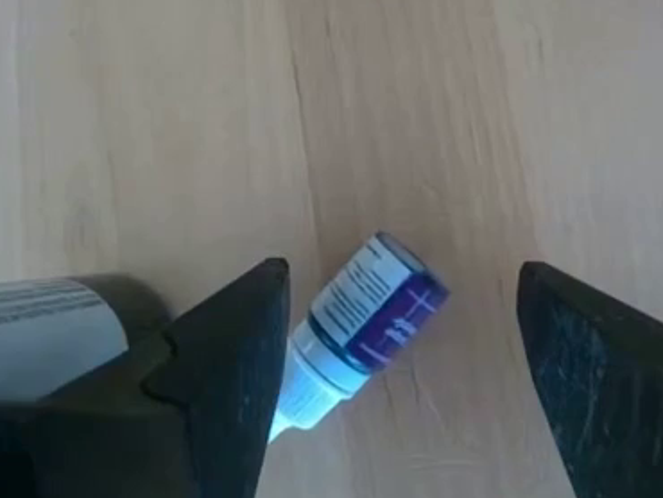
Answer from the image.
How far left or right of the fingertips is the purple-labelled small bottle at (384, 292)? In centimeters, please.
From here, 0.5 centimeters left.
